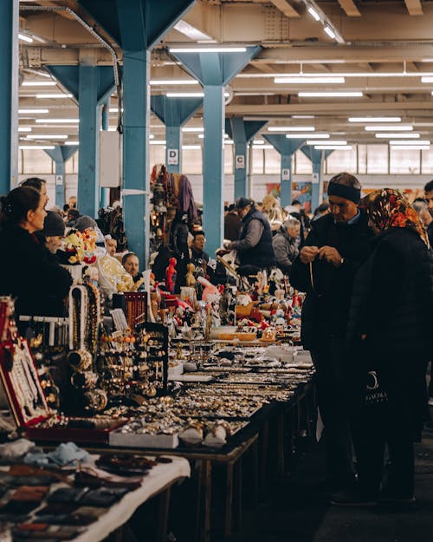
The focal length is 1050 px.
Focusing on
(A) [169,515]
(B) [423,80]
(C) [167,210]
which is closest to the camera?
(A) [169,515]

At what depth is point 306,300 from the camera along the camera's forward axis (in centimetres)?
504

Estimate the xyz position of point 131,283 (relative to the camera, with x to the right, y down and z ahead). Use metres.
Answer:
(-0.50, 0.07, 6.17)

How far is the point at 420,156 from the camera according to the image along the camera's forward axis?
3181cm

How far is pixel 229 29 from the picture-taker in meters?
12.5

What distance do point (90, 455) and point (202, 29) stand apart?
9057 millimetres

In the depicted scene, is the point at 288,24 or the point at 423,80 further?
the point at 423,80

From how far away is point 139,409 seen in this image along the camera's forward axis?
4.47m

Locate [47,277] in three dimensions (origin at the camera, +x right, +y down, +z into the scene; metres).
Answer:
(-0.73, 0.03, 4.52)

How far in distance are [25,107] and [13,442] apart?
18.6 m

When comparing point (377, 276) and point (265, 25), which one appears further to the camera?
point (265, 25)

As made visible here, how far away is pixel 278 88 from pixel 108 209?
859cm

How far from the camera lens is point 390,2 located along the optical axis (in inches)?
486

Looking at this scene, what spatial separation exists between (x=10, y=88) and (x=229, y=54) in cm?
816

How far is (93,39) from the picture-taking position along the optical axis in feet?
43.0

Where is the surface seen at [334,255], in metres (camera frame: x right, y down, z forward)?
(0.55, -0.07, 4.89)

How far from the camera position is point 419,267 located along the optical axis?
4648 millimetres

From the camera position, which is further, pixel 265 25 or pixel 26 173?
pixel 26 173

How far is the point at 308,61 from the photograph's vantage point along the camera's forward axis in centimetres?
1405

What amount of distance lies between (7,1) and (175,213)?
488 cm

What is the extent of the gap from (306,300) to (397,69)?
40.0 feet

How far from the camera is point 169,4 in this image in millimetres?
9742

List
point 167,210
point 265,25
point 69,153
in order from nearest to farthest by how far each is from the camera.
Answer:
point 167,210 → point 265,25 → point 69,153
